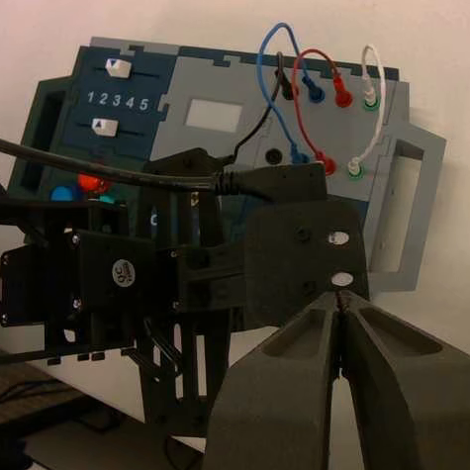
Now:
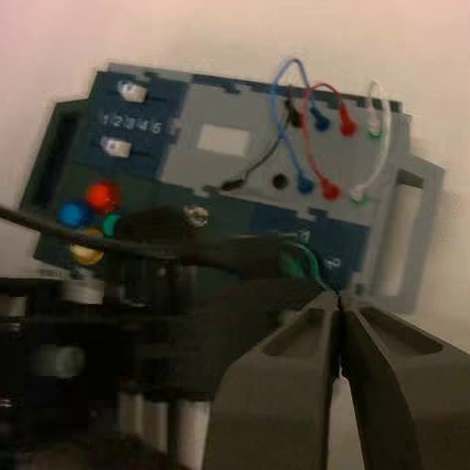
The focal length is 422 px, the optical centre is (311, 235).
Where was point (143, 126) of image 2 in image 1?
[130, 102]
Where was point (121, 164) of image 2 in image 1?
[108, 144]
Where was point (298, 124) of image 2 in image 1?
[290, 96]
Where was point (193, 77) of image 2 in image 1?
[179, 50]
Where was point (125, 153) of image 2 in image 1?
[111, 132]
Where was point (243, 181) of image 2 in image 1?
[234, 157]
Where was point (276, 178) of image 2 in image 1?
[269, 153]
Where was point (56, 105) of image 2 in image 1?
[39, 83]
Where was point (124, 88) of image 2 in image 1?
[107, 63]
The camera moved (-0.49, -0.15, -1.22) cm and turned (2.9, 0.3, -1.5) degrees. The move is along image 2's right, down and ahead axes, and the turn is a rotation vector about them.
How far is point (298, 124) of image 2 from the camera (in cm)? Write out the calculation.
Same point in image 1: (290, 96)
Lens distortion: small
Without the rotation = (290, 96) rotated by (-2.9, -0.3, 1.5) degrees = (291, 119)
Shift in x = 291 - 298 = -7 px, too small to triangulate
Depth ≈ 36.4 cm
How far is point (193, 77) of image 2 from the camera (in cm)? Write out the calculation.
Same point in image 1: (179, 50)
Lens distortion: small
Without the rotation = (179, 50) rotated by (-2.9, -0.3, 1.5) degrees = (184, 71)
Shift in x = 184 - 193 = -9 px, too small to triangulate
Depth ≈ 39.8 cm
